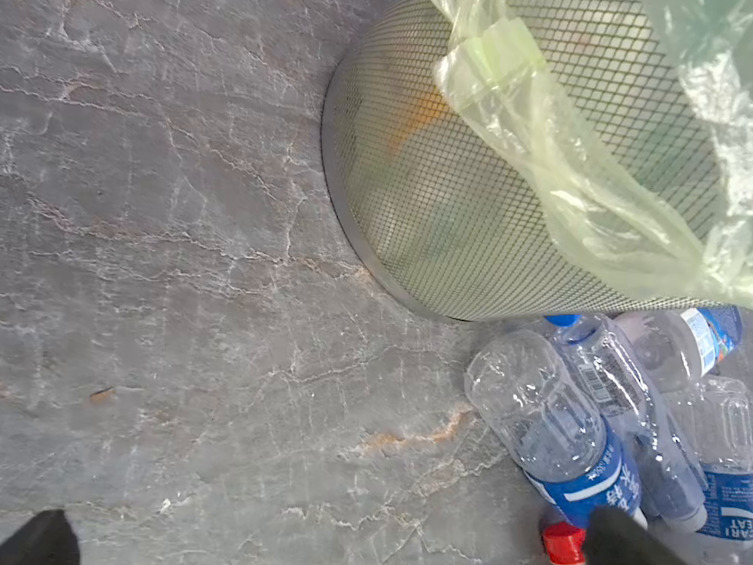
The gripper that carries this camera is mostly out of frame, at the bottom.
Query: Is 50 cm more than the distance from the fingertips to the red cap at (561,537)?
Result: yes
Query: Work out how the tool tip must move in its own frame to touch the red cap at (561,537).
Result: right 17.0 cm, down 23.7 cm, forward 17.1 cm
